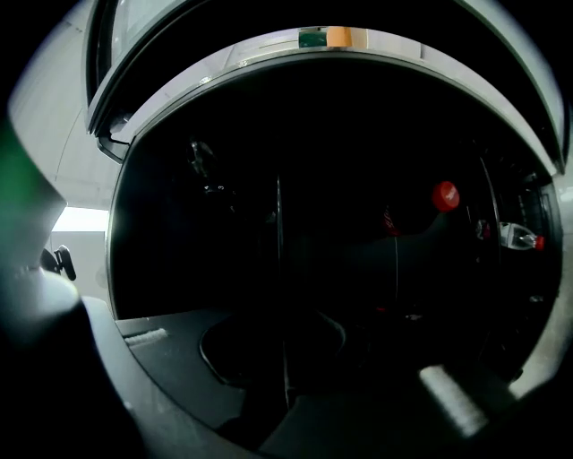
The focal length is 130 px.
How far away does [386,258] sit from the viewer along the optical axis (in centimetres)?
22.4

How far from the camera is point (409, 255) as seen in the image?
0.216 metres

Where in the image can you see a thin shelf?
(279, 224)

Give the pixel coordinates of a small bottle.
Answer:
(518,236)
